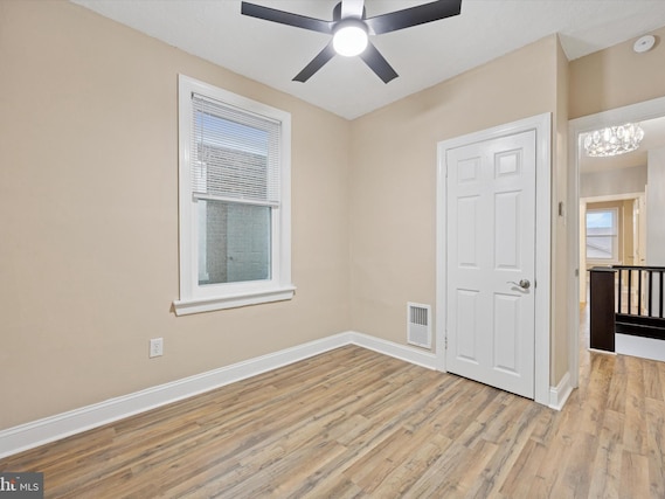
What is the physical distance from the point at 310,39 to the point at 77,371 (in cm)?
290

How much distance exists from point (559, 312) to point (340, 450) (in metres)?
1.99

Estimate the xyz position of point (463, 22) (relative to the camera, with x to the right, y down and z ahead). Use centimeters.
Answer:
(94, -162, 215)

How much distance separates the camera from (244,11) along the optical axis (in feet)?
5.58

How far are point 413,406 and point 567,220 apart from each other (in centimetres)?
201

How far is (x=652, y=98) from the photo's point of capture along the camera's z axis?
2196 millimetres

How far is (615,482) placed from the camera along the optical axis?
156 centimetres

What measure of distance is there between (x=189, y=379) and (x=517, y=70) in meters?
3.69

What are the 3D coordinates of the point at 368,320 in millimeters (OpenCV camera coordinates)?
(444, 869, 3679)

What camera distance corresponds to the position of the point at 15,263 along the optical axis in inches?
72.1

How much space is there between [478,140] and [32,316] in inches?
139

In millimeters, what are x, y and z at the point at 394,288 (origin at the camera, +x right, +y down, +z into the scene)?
(706, 439, 3426)

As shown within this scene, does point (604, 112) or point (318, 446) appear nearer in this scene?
point (318, 446)

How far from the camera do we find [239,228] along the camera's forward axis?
9.58 ft

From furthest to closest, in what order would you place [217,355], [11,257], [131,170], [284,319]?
[284,319], [217,355], [131,170], [11,257]

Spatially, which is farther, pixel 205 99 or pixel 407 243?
pixel 407 243

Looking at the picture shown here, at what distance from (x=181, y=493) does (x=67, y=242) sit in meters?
1.67

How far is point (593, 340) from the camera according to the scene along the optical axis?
3625mm

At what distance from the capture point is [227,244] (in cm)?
284

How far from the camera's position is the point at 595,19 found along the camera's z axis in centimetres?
208

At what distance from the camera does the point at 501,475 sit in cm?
163

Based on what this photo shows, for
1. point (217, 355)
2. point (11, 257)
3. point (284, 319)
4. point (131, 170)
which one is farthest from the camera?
point (284, 319)

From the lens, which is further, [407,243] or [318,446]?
[407,243]
